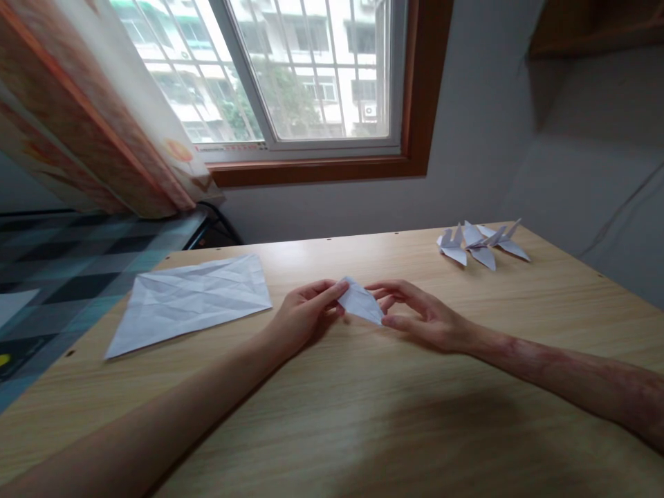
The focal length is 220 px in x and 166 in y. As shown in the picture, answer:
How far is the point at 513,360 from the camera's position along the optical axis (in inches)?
8.37

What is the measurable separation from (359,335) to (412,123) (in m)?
1.05

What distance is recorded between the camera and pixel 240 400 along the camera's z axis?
0.28 meters

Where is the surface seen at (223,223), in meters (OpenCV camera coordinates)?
(-0.481, -0.154, 1.178)

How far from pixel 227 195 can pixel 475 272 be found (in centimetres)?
108.3

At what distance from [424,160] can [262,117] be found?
701 millimetres

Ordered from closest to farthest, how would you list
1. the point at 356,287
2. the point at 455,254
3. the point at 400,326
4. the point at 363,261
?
the point at 400,326 < the point at 356,287 < the point at 455,254 < the point at 363,261

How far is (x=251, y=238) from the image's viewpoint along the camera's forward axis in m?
1.26

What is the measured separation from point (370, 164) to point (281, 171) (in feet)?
1.30

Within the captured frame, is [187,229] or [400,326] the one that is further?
[187,229]

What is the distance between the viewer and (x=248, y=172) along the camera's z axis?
3.415ft

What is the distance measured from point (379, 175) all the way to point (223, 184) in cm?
67.1

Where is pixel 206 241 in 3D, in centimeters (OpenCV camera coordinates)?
(-45.5, -3.9, 97.8)

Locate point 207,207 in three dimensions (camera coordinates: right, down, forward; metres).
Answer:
(-0.487, -0.226, 1.052)

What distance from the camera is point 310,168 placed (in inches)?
41.39

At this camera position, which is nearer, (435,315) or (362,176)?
(435,315)

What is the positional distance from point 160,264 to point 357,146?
3.065 feet

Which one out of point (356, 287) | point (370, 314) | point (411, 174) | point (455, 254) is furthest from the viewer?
point (411, 174)

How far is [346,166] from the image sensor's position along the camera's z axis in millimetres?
1041

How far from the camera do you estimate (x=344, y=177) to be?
106.7 centimetres

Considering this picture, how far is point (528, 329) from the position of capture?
0.873 ft

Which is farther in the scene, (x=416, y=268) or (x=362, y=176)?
(x=362, y=176)

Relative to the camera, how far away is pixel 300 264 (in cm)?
50.9
